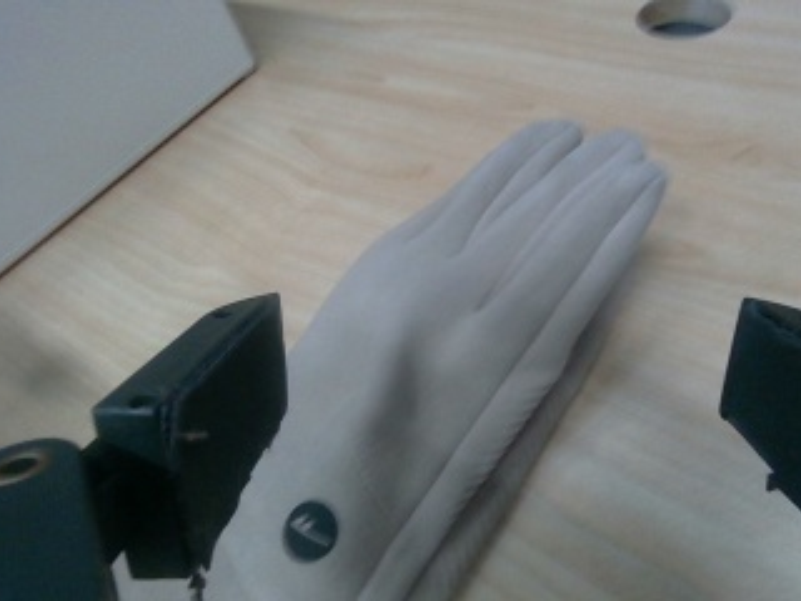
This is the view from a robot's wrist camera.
Which side of the beige fabric glove @ (434,356), right or left from the camera's view, is nearer to the little round logo @ (309,532) for a hand to reach in?
left

A box must be placed so both the little round logo @ (309,532) and the beige fabric glove @ (434,356) are to its left in the image. Which one should it sit just beside, the beige fabric glove @ (434,356) or the little round logo @ (309,532)?
the beige fabric glove

